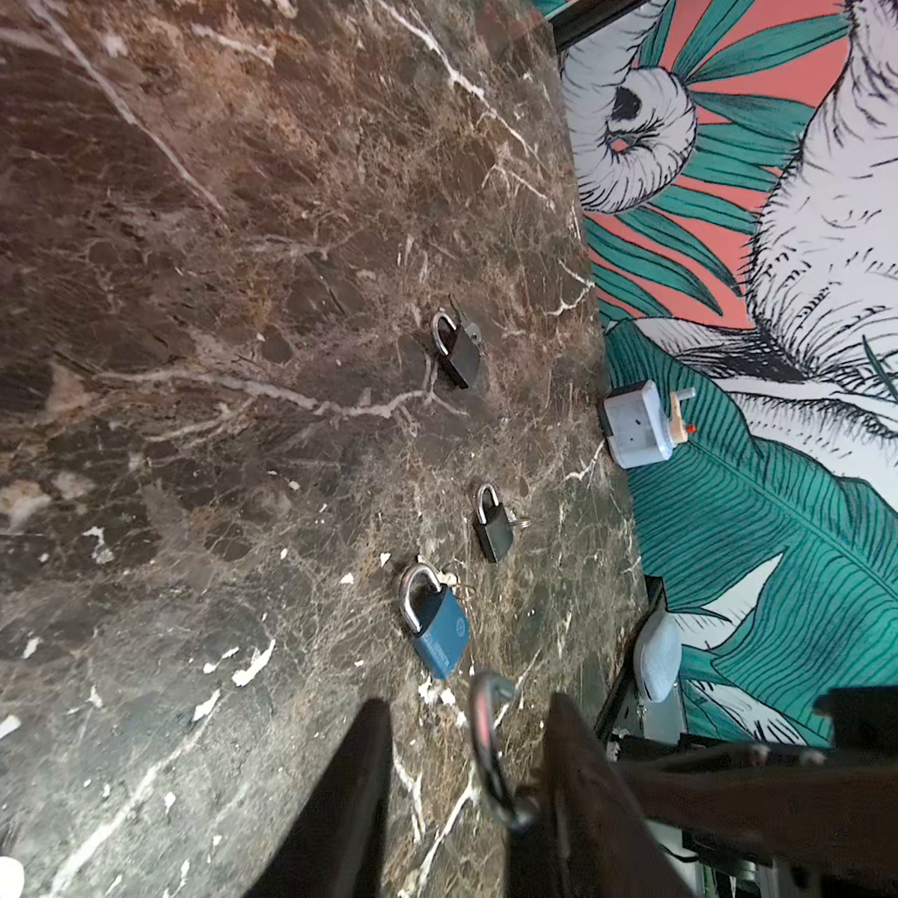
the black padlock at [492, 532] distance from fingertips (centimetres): 26.2
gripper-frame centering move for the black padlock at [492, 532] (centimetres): right 2.5 / down 13.0
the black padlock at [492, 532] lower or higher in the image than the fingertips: higher
